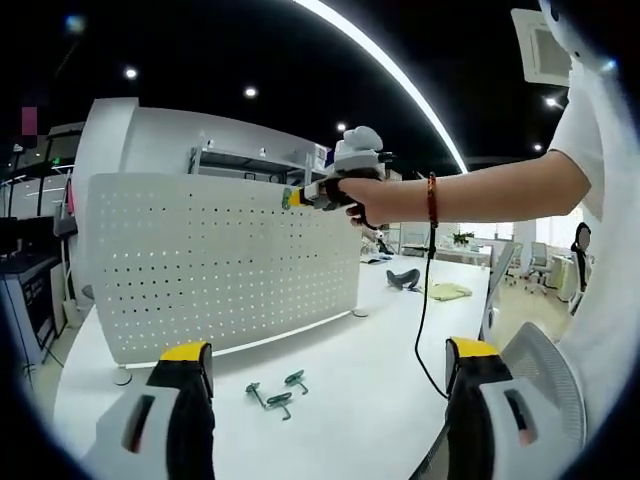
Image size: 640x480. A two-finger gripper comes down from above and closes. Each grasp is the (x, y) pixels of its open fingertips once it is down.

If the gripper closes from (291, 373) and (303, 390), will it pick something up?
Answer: Yes

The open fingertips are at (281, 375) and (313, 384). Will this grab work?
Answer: Yes

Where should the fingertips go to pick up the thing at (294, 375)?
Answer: [[280, 376], [311, 384]]

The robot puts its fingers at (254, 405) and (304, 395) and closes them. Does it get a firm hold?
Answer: Yes

